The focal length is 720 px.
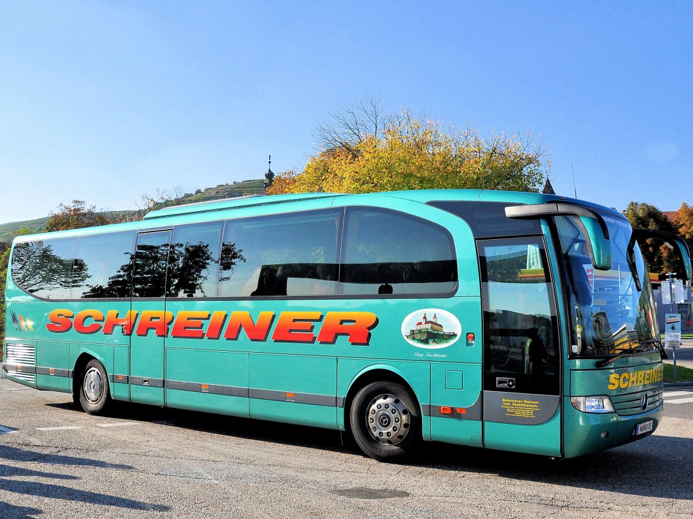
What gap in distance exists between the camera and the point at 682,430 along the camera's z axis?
38.2ft

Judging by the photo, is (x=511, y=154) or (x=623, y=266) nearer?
(x=623, y=266)

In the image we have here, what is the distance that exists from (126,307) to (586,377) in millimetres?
7954

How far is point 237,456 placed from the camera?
29.2 ft

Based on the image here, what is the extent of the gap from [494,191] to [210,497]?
14.8 feet

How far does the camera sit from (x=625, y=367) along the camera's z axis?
25.3 ft

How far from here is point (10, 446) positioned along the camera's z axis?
363 inches

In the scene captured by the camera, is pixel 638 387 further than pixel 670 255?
No

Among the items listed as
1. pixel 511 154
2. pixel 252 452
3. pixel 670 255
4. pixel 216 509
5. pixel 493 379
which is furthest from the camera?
pixel 670 255

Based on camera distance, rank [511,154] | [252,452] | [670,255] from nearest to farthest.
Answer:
[252,452] < [511,154] < [670,255]

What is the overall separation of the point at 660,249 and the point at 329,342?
61.8 meters

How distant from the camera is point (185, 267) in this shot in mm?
11445

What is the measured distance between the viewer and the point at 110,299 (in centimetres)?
1259

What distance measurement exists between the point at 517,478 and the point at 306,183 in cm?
3475

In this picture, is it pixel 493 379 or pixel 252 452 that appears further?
pixel 252 452

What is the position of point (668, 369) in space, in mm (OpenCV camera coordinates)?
(10612, 3615, 23502)

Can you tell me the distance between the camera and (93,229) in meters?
13.5

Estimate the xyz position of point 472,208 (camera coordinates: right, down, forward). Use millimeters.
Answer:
(1451, -585, 8261)

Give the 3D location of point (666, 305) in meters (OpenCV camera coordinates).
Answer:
(27.80, 4.01, 61.94)

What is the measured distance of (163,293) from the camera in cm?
1172

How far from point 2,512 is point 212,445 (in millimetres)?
3842

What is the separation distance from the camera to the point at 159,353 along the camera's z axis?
456 inches

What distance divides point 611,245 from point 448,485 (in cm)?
322
